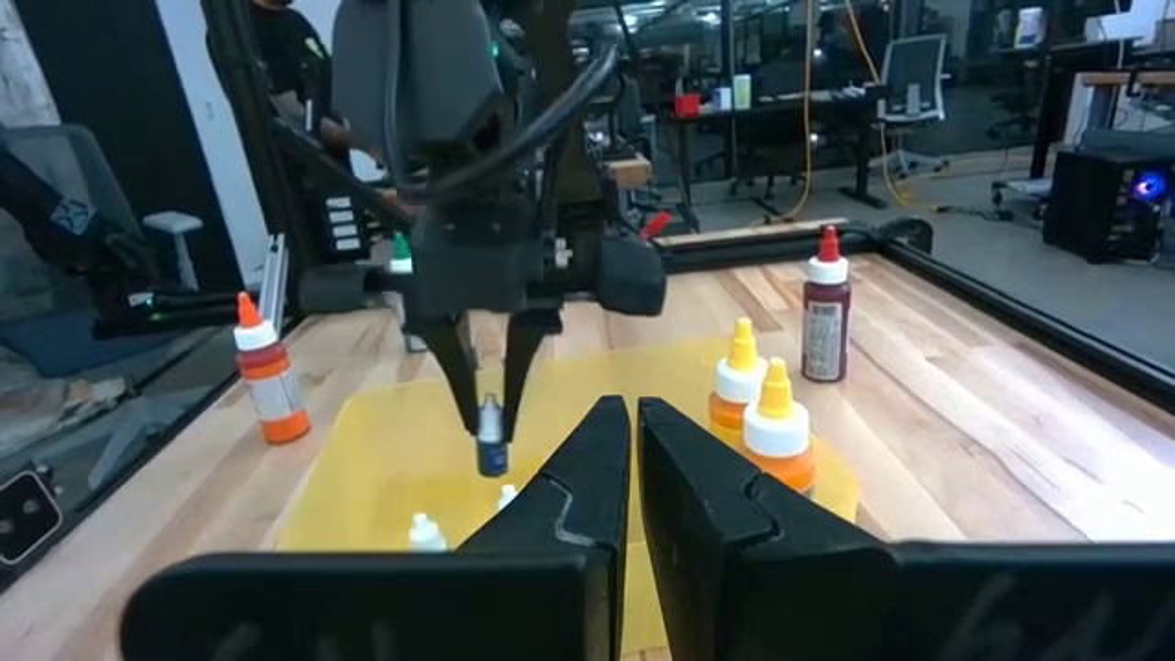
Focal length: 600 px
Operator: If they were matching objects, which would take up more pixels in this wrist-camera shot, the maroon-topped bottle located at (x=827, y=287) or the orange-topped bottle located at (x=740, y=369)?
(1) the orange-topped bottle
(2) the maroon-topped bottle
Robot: 1
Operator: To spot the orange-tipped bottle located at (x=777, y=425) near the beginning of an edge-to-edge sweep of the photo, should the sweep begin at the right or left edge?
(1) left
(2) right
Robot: 2
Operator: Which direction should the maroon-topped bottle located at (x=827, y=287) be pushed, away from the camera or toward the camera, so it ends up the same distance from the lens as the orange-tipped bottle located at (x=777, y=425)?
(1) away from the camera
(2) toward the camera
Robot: 2
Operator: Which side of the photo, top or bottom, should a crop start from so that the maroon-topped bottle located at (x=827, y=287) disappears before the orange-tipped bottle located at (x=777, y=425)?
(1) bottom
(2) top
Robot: 2
